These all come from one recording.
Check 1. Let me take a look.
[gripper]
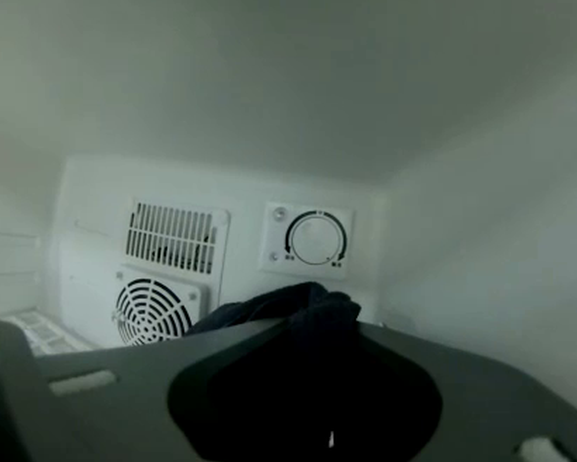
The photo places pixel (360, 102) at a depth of 7cm.
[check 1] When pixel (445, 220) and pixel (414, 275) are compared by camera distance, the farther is pixel (414, 275).
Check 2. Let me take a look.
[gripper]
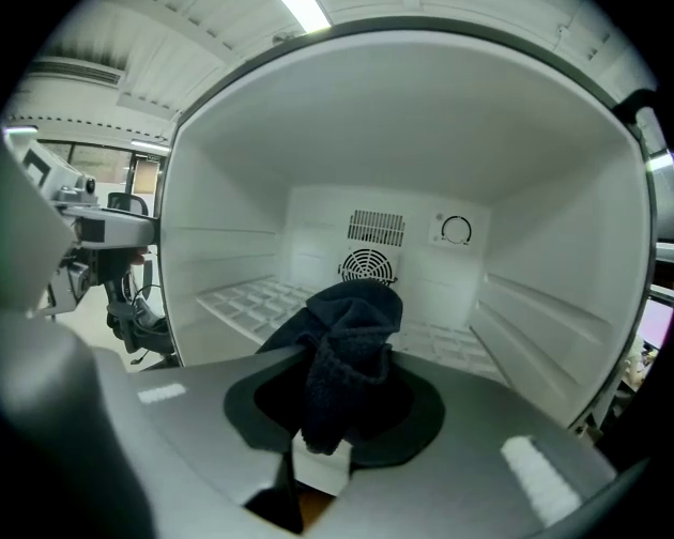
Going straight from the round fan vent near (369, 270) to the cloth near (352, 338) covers 16cm.
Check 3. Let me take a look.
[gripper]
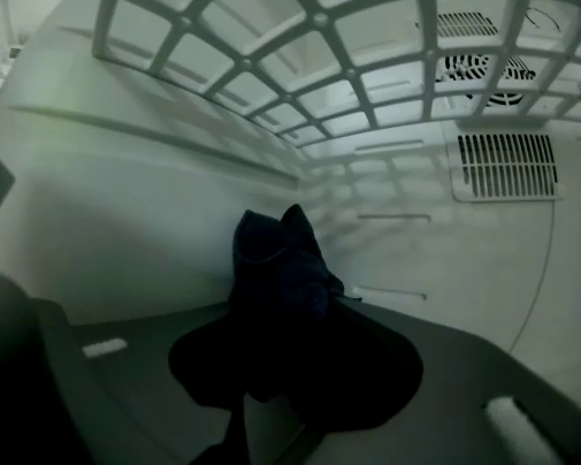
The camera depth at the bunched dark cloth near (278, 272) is 10cm.
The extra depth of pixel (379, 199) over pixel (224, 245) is 4cm.
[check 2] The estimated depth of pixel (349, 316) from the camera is 10cm.
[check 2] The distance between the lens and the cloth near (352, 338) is 10cm.
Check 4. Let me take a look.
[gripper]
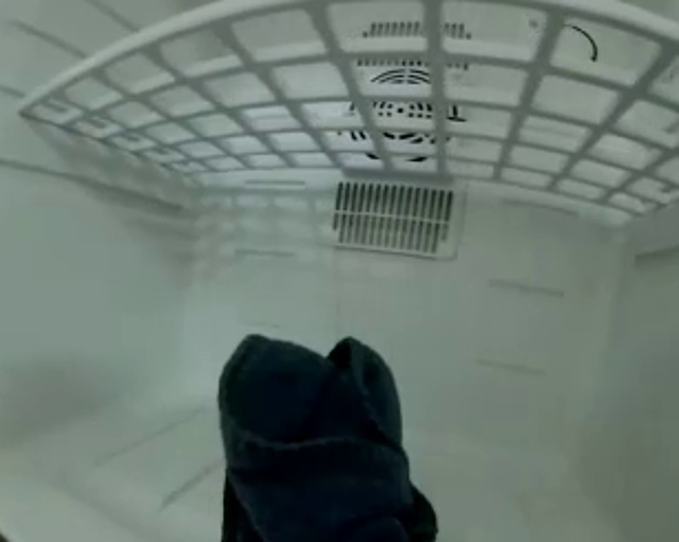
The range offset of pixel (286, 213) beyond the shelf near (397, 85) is 14cm.
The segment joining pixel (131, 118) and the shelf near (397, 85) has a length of 15cm.
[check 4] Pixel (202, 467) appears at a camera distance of 18cm.
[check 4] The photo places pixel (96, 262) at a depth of 21cm.
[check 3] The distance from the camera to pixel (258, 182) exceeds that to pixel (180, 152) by 4cm.
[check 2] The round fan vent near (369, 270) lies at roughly 24cm from the camera.
